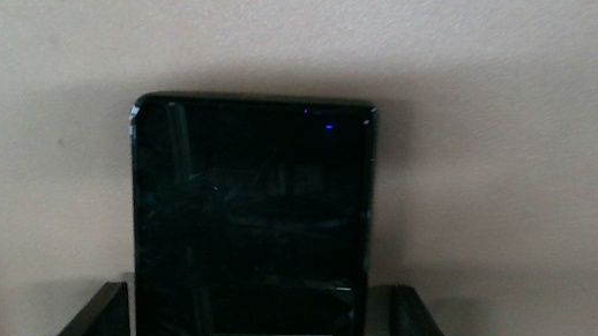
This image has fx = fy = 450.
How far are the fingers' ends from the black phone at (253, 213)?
roughly 0.055 m
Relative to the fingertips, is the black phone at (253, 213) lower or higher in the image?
higher
